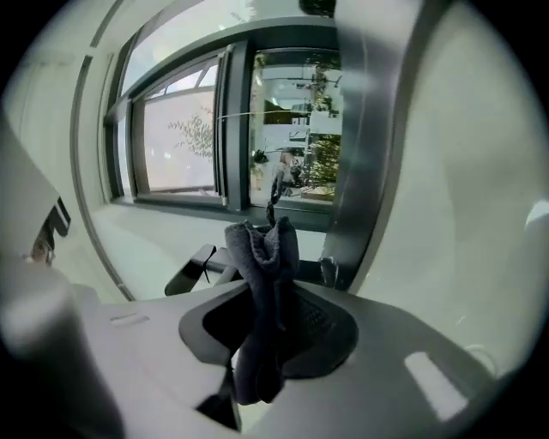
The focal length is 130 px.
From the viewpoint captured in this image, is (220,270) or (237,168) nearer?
(220,270)

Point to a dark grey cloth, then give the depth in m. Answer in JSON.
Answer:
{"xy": [266, 282], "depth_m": 0.087}

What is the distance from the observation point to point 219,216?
505 mm

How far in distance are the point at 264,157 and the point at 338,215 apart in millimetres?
491

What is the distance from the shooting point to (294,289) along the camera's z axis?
8.3cm

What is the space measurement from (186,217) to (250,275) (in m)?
0.566

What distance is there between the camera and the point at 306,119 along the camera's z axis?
457 mm

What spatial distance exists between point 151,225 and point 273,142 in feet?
2.119

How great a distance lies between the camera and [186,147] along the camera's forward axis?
550 mm

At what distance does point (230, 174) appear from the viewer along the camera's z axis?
0.486 meters

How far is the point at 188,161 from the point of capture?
574 mm

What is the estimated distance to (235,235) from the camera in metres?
0.096

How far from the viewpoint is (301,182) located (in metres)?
0.567

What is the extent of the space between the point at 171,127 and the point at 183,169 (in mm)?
269

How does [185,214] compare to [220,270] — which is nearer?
[220,270]

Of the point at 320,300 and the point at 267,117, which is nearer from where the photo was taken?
the point at 320,300

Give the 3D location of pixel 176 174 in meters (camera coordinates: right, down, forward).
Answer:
(-0.542, -0.241, 0.614)

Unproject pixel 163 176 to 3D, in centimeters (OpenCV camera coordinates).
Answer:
(-67.0, -25.2, 63.9)
